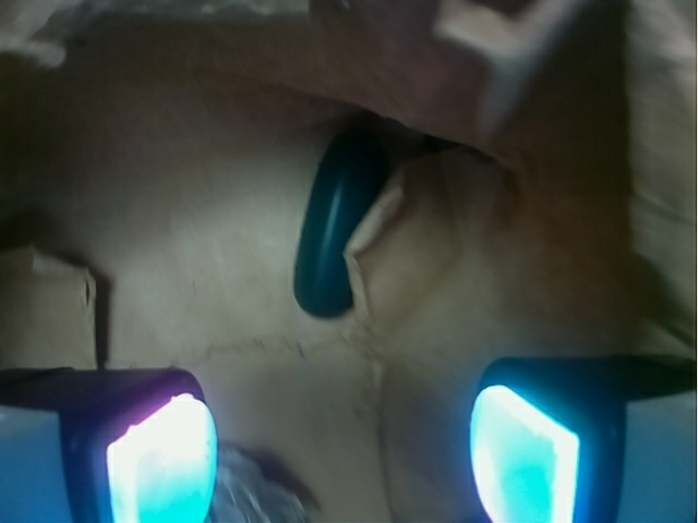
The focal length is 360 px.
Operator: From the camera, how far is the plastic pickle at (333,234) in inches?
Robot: 5.1 inches.
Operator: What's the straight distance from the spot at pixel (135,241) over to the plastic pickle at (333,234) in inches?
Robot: 3.1 inches.
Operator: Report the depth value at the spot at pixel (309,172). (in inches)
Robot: 5.7 inches.
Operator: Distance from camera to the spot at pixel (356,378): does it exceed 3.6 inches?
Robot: Yes.
